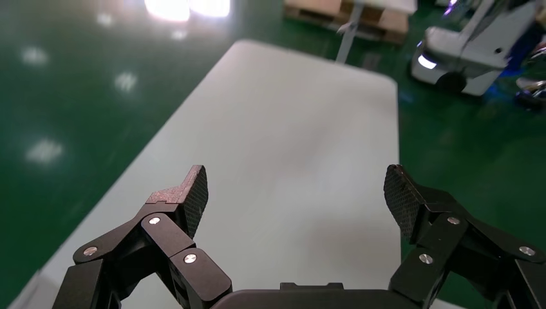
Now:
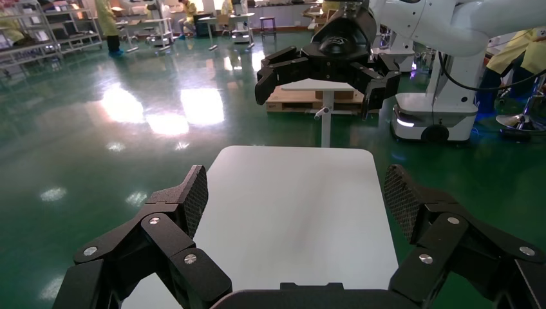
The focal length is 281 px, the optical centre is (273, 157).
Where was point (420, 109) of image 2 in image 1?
[447, 50]
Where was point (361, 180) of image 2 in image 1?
[378, 111]
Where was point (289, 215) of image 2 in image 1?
[298, 130]
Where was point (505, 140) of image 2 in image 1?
[517, 104]
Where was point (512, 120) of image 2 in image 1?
[532, 85]
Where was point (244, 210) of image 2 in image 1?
[252, 115]
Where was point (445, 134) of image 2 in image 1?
[461, 85]
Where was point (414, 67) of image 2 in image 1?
[452, 2]
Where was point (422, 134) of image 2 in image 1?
[439, 79]
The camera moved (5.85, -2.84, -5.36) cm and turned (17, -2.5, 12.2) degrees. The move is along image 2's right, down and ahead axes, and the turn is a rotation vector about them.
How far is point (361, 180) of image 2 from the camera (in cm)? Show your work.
In image 1: (378, 111)
Lens distortion: small
Without the rotation = (378, 111) rotated by (-17, 2.5, -12.2) degrees = (387, 172)
Parallax in x = 387 - 361 = 26 px
Pixels from centre = 387 - 273 = 114 px
Depth = (focal length × move right - pixels from centre × move ahead) / parallax = (281 × 5.85 - 114 × (-5.36)) / 26 = (1643.85 - (-611.04)) / 26 = 2254.89 / 26 = 86.7 cm
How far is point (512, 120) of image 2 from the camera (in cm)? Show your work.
In image 1: (532, 85)
Lens distortion: small
Without the rotation = (532, 85) rotated by (-17, 2.5, -12.2) degrees = (527, 115)
Parallax in x = 527 - 512 = 15 px
Pixels from centre = 527 - 273 = 254 px
Depth = (focal length × move right - pixels from centre × move ahead) / parallax = (281 × 5.85 - 254 × (-5.36)) / 15 = (1643.85 - (-1361.44)) / 15 = 3005.29 / 15 = 200.4 cm
